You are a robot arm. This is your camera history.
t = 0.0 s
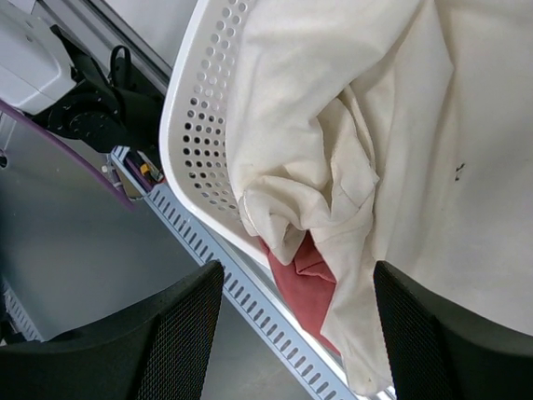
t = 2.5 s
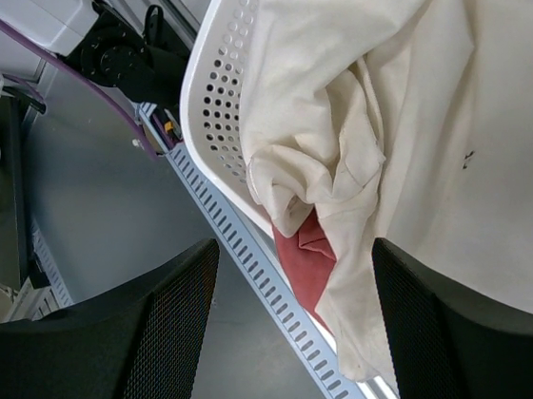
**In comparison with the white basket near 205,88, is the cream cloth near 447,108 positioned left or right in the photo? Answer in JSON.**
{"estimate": "right"}

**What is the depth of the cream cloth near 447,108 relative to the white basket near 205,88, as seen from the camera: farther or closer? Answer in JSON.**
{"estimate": "closer"}

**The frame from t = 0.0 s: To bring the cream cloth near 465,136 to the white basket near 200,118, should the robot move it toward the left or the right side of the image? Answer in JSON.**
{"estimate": "left"}

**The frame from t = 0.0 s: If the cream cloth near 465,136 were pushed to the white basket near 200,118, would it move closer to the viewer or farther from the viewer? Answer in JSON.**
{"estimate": "farther"}

